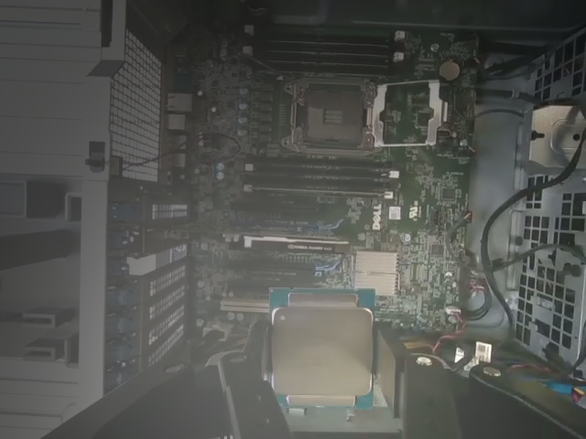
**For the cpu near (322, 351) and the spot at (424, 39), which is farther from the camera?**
The spot at (424, 39)

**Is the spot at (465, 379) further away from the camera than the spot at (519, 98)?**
No

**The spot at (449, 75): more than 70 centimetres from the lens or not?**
No

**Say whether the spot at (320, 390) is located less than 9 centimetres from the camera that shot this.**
No

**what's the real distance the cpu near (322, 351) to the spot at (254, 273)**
22.9 centimetres

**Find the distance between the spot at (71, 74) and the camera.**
39.5 centimetres

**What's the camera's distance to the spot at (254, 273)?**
37.8 centimetres

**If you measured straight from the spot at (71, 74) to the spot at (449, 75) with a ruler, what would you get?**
40.2 centimetres

